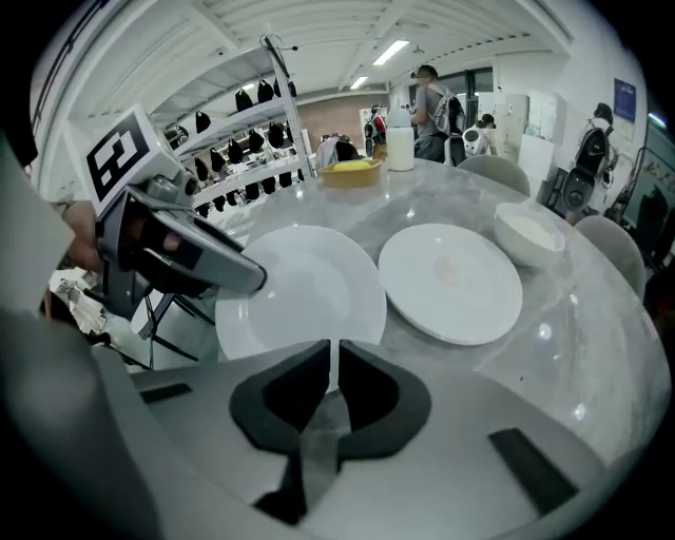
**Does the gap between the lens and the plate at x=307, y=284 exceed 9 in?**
No.

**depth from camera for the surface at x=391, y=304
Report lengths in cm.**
14.3 cm.

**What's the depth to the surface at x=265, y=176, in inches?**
41.1 in.

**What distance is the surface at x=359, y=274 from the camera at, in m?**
0.143 m.

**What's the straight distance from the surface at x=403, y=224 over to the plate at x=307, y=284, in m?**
0.177 m.

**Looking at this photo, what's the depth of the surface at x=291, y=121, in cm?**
79.1 cm.

